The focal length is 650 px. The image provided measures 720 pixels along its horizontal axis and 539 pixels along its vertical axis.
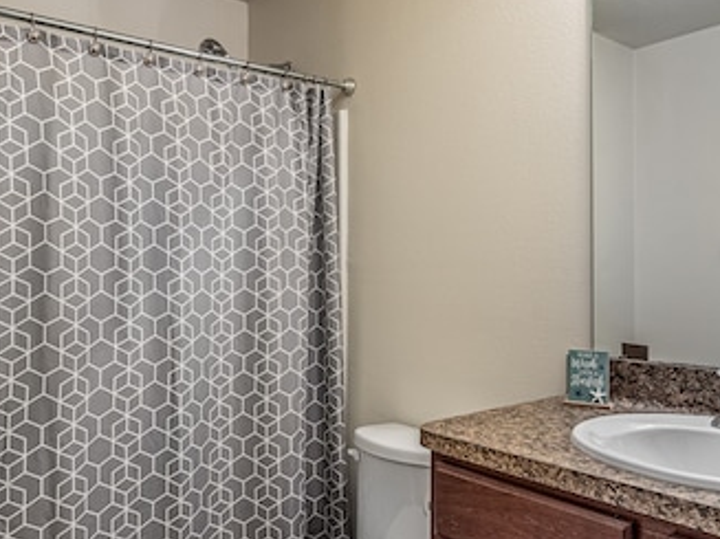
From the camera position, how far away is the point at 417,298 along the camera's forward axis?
6.77 ft

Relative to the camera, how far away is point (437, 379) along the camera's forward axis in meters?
1.98

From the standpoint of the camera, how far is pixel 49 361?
1.78 m

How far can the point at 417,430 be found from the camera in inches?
79.1

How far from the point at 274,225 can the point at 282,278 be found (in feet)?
0.58

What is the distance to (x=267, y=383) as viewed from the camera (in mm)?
2129

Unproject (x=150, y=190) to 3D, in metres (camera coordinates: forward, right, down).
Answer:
(1.94, -0.61, -0.23)

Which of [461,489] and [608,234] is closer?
[461,489]

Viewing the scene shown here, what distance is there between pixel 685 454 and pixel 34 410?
62.7 inches

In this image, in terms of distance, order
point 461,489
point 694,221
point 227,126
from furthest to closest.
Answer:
point 227,126 > point 694,221 > point 461,489

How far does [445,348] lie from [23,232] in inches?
47.9

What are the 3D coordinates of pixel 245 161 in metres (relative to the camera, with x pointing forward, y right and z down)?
(2.11, -0.36, -0.35)

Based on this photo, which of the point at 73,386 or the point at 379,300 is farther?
the point at 379,300

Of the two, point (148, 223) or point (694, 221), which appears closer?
point (694, 221)

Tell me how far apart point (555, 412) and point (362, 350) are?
0.98 meters

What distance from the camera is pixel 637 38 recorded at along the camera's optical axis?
4.96 feet

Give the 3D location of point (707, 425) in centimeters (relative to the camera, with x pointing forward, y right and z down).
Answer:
(121, 67, 30)

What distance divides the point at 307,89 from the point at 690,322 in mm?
1450

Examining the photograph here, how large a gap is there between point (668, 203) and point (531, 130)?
408mm

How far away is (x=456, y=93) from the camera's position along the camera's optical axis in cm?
192

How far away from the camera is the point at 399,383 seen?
2.12 meters

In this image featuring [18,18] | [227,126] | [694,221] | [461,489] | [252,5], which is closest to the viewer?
[461,489]

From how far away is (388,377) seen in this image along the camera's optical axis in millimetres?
2173
